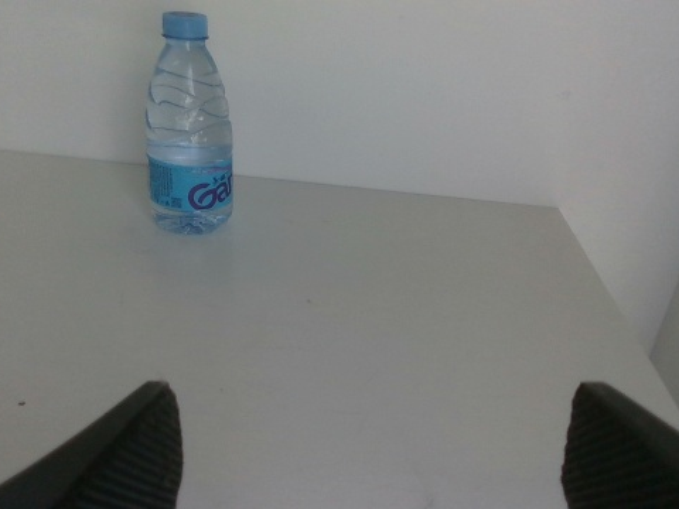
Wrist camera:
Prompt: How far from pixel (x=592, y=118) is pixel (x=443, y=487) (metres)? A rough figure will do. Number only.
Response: 0.44

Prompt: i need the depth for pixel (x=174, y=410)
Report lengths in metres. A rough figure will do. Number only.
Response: 0.11

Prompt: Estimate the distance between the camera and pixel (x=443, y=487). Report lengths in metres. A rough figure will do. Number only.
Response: 0.30

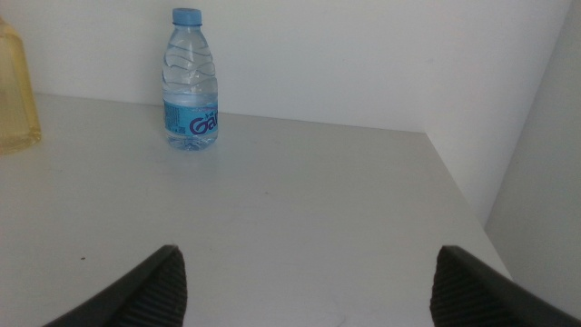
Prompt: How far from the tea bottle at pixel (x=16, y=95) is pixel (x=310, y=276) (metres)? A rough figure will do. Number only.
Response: 0.39

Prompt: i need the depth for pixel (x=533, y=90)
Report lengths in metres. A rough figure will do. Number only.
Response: 0.62

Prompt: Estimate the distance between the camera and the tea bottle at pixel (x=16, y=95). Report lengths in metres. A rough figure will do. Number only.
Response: 0.47

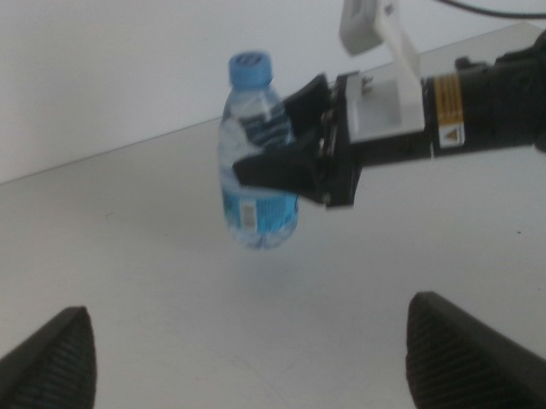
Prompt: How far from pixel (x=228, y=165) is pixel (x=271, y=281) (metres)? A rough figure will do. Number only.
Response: 0.12

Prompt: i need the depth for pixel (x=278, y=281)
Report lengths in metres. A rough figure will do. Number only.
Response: 0.46

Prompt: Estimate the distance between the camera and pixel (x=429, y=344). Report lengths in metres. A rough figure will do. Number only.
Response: 0.11

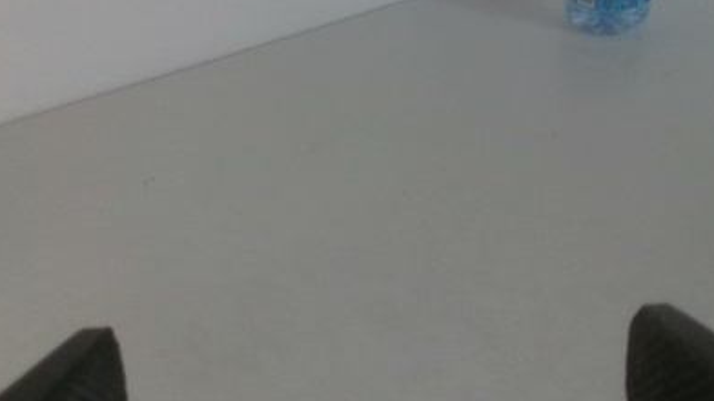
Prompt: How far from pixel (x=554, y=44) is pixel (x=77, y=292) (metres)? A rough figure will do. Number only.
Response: 0.39

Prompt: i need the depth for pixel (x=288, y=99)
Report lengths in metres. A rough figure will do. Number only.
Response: 0.62

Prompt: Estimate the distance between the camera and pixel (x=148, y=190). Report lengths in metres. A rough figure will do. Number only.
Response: 0.55

